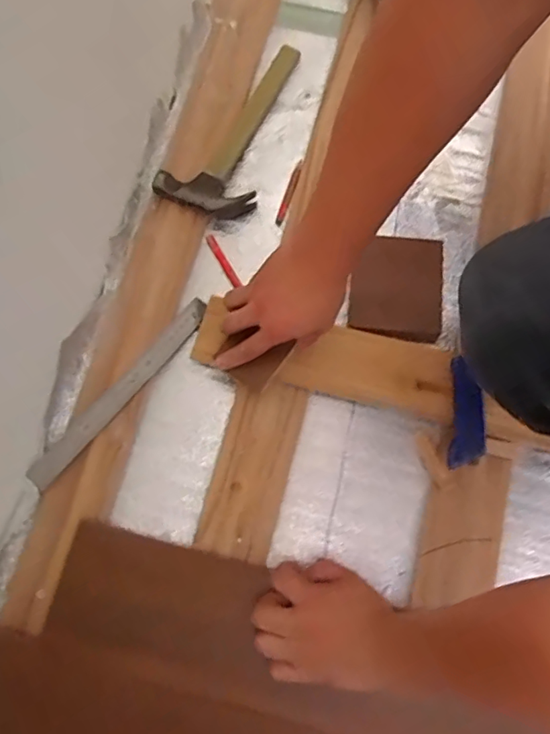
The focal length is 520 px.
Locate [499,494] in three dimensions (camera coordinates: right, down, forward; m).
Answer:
(0.242, 0.138, 0.555)

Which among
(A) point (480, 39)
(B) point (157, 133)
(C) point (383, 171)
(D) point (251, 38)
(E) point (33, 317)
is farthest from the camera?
(D) point (251, 38)

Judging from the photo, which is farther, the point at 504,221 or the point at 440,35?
the point at 504,221

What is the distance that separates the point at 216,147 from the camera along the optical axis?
26.85 inches

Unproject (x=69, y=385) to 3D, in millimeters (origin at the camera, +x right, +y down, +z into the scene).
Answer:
(-241, 22, 603)

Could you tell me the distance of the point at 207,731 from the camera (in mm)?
473

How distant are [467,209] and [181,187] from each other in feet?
1.191

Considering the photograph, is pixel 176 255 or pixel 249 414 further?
pixel 176 255

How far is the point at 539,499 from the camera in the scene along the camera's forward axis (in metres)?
0.564

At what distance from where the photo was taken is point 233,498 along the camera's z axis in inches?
22.33

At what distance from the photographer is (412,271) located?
0.634 m

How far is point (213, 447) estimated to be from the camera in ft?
1.929

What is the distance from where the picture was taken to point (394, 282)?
0.634 meters

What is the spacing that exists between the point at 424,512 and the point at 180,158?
1.738 feet

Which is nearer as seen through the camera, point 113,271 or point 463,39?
point 463,39

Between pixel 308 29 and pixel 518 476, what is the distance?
2.168 ft

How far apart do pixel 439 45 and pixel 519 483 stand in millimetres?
443

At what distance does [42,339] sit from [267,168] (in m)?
0.360

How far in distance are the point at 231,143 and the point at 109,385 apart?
354mm

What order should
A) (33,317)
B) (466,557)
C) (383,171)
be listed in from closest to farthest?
1. (383,171)
2. (466,557)
3. (33,317)

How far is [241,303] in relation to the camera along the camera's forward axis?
53.9 centimetres

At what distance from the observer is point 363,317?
2.091ft

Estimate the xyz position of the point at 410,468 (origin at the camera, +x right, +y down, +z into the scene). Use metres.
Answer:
(0.150, 0.113, 0.571)
